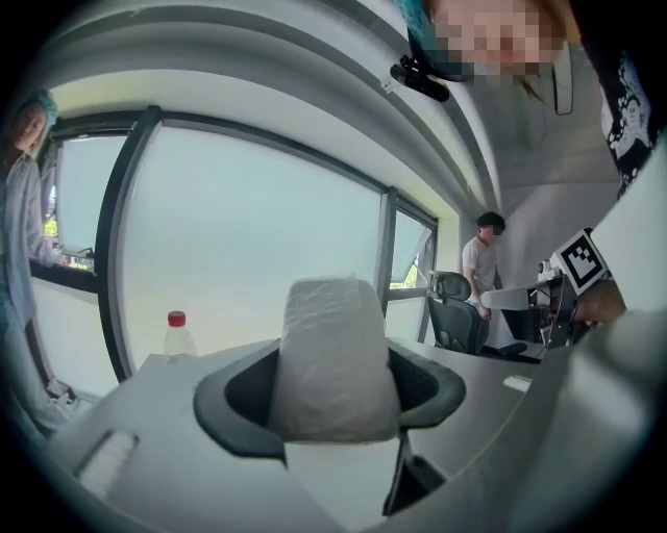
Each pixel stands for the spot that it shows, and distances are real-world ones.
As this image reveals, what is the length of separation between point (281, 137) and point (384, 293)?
125.0 cm

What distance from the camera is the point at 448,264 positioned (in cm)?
156.9

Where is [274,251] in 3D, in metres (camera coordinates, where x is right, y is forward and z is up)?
(-0.330, 0.826, 0.064)

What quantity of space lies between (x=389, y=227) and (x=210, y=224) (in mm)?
1190

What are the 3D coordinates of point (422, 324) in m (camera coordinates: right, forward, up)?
(1.077, 1.719, -0.755)

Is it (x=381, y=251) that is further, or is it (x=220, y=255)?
(x=381, y=251)

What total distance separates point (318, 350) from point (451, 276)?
92.7cm

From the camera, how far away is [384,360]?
80 millimetres

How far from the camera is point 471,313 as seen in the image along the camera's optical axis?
600 millimetres

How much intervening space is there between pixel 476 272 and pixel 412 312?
2.608 ft

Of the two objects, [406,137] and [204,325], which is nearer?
[204,325]

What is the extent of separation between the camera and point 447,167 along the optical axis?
3.460ft

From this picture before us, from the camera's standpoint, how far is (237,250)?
28.22 inches

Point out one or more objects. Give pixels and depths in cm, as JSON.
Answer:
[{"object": "packet", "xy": [334, 349], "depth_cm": 8.3}]

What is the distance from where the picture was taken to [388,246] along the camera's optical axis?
1.20 m

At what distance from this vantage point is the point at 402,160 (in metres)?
0.86

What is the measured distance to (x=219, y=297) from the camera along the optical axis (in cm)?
67.5

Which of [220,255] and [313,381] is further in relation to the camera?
[220,255]
